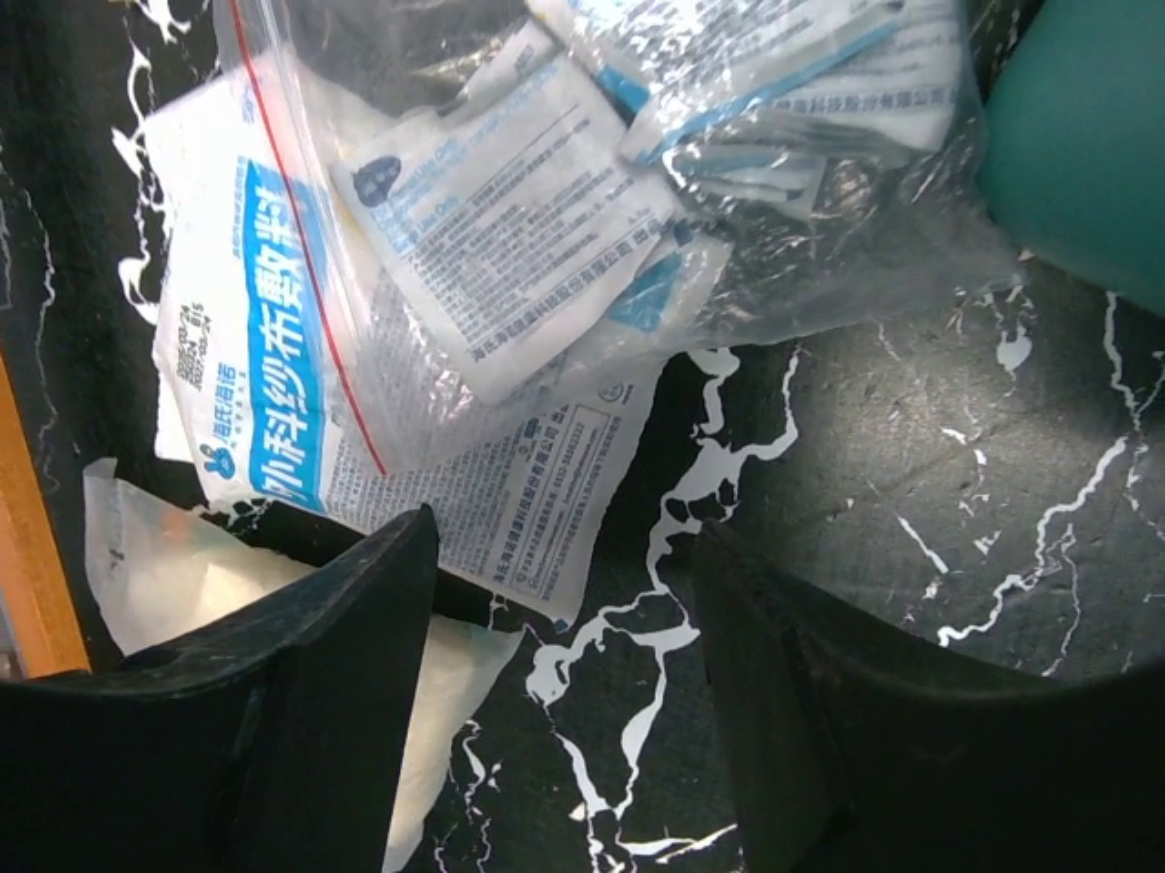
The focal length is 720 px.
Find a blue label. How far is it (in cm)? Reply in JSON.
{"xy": [281, 326], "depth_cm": 13.9}
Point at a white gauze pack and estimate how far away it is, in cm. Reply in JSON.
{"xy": [685, 64], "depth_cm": 10.7}
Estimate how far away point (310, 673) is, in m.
0.08
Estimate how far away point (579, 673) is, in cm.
18.5
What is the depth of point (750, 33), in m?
0.10
